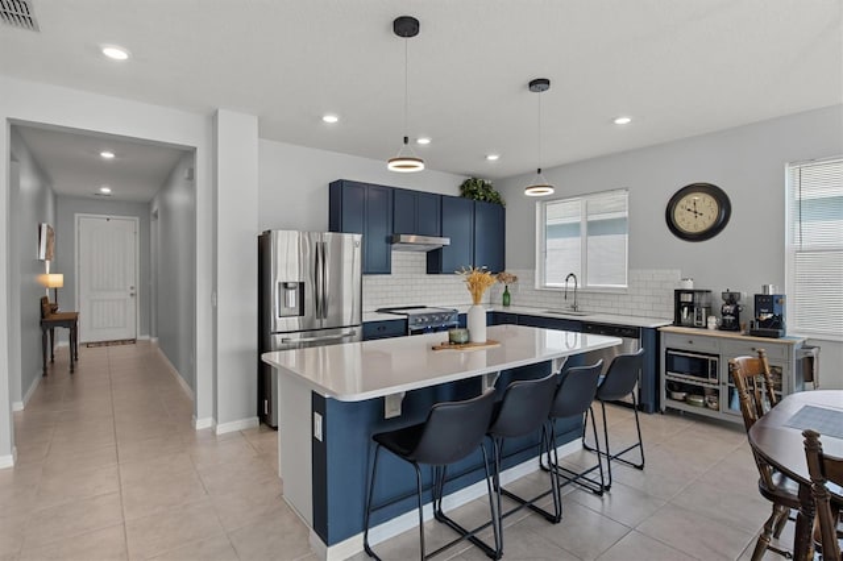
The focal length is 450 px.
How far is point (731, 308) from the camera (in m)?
4.13
